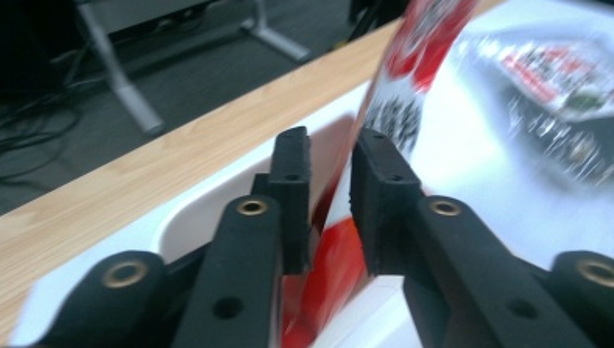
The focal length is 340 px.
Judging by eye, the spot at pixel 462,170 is 0.28 metres from the camera.
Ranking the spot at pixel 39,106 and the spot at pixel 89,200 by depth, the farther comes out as the spot at pixel 39,106.
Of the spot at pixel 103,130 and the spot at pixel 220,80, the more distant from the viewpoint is the spot at pixel 220,80.
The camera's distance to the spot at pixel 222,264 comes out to 0.06 metres.
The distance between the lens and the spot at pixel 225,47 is 1.77 metres.
